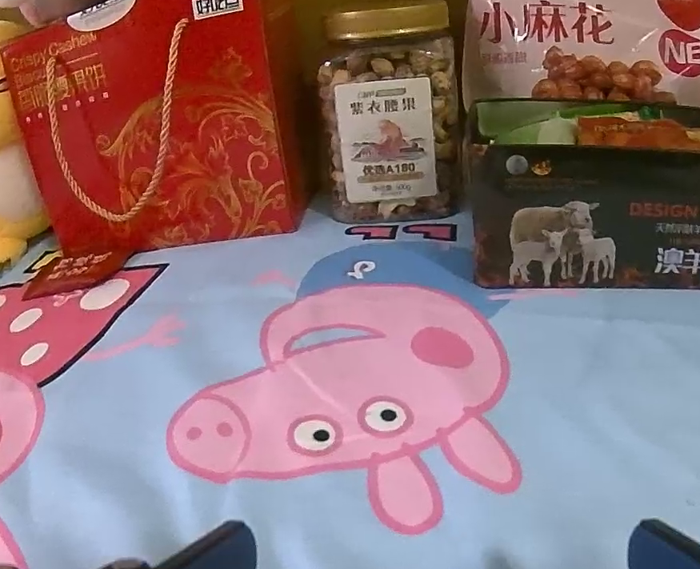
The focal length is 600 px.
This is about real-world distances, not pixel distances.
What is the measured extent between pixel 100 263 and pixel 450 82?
0.283m

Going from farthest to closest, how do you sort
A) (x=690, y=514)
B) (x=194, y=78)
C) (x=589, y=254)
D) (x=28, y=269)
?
(x=28, y=269) → (x=194, y=78) → (x=589, y=254) → (x=690, y=514)

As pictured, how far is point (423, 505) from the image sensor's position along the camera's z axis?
0.207m

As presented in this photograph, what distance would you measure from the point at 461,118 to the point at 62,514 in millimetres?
369

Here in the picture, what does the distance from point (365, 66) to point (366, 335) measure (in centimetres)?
18.9

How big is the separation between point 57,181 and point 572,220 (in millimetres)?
372

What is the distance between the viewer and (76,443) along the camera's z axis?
0.873 feet

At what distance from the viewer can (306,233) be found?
0.430 metres

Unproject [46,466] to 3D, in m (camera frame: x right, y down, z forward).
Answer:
(-0.152, 0.081, 0.255)

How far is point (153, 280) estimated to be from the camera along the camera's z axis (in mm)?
400

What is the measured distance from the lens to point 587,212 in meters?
0.292

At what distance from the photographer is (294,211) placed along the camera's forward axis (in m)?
0.433

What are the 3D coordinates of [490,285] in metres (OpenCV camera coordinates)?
(0.077, 0.000, 0.326)

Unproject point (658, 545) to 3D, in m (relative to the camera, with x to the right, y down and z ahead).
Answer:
(0.065, 0.054, 0.105)

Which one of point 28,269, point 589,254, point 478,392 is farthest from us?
point 28,269

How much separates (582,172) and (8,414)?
33.9 cm

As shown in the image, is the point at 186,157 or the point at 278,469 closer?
the point at 278,469

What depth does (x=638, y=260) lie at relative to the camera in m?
0.299

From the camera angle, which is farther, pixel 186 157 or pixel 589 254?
pixel 186 157

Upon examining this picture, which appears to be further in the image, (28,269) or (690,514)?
(28,269)

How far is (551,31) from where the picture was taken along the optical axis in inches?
15.06

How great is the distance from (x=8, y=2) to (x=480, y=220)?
14.54 inches

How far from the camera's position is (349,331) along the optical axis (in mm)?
308
